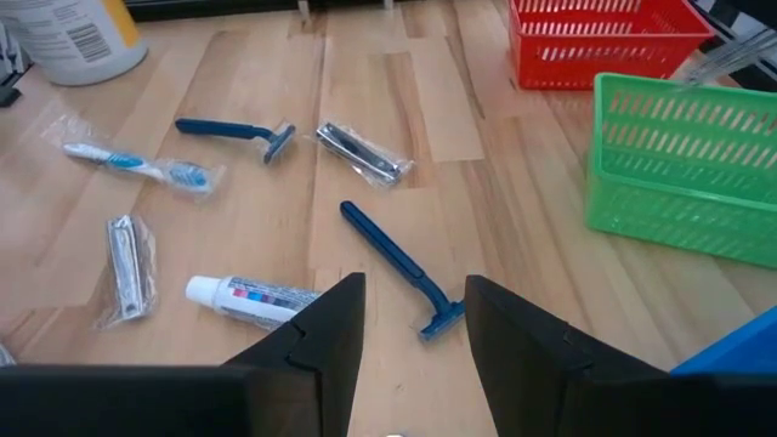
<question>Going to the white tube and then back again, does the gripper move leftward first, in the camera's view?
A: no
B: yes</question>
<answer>B: yes</answer>
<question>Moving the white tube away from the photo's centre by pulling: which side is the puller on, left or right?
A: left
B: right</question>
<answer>A: left</answer>
